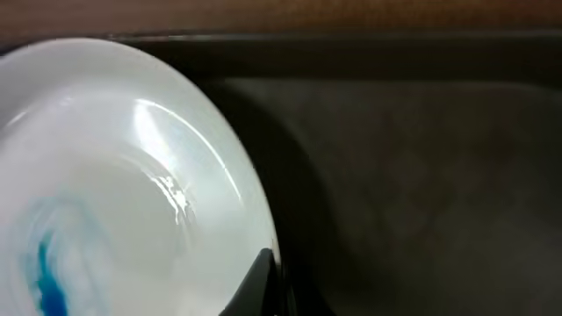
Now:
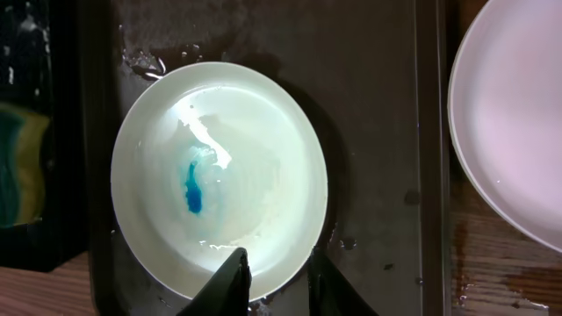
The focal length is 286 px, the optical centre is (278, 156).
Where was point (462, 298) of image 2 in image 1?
out of view
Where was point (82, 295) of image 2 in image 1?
out of view
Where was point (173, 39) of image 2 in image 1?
out of view
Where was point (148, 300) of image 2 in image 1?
out of view
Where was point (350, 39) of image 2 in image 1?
out of view
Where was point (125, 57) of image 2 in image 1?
out of view
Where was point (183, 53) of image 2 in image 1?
out of view
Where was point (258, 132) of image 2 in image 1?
out of view
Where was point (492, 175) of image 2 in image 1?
out of view
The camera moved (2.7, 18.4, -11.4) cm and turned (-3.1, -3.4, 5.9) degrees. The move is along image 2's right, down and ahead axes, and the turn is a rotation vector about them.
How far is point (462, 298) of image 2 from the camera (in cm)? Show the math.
In image 1: out of view, so can't triangulate
Depth ≈ 18.9 cm
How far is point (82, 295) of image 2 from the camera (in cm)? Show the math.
In image 1: out of view, so can't triangulate
Depth ≈ 29.1 cm
